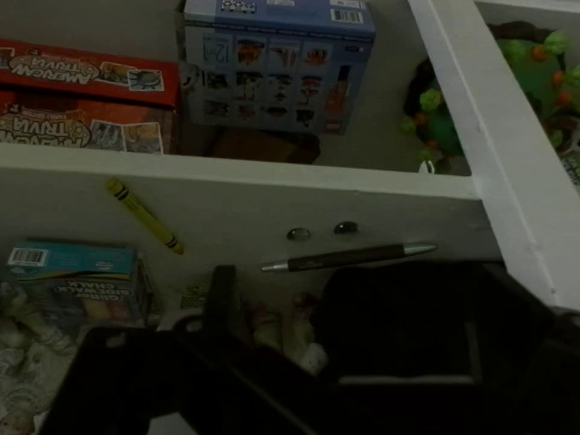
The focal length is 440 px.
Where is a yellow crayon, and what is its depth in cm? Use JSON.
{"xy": [121, 192], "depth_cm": 28.1}
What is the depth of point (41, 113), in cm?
47.2
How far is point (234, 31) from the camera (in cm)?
43.2
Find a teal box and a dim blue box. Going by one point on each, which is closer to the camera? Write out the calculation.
Teal box: pixel (80, 280), depth ≈ 32.1 cm
Dim blue box: pixel (279, 52), depth ≈ 45.0 cm
Compare the depths: 32.1 < 45.0
Closer to the camera: teal box
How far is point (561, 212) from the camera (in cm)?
25.8
